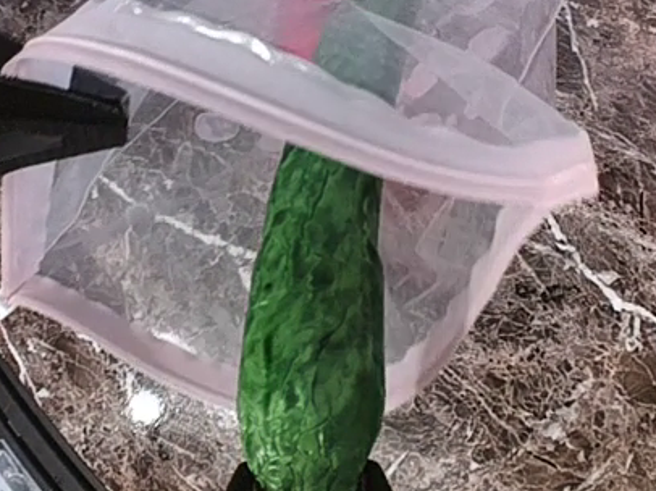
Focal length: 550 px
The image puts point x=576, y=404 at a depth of 29.7 cm.
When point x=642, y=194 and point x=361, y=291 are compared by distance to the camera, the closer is point x=361, y=291.
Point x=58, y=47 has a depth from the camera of 8.8 cm.
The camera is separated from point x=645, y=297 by 29.3 cm.
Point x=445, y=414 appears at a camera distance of 31.8 cm.
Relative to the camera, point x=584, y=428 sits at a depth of 29.3 cm.
